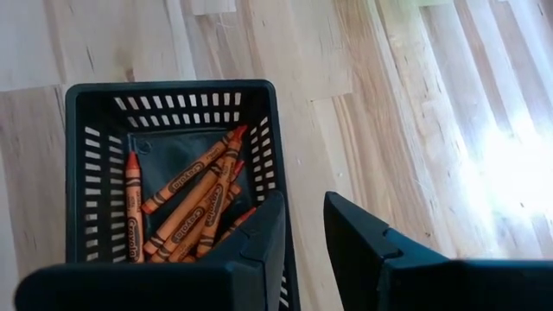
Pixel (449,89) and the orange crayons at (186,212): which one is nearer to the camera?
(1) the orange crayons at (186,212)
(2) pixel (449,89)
1

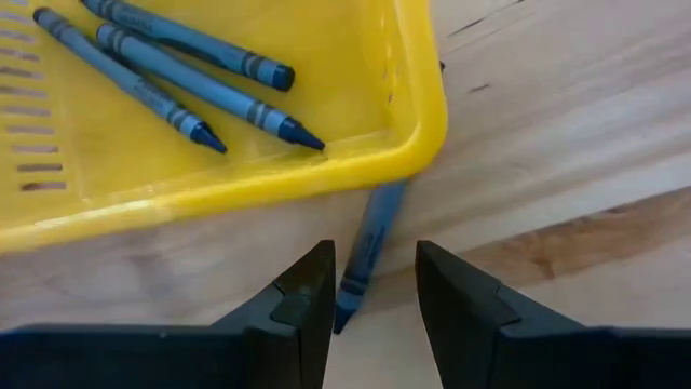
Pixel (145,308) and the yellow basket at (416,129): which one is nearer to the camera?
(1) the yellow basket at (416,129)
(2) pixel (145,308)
1

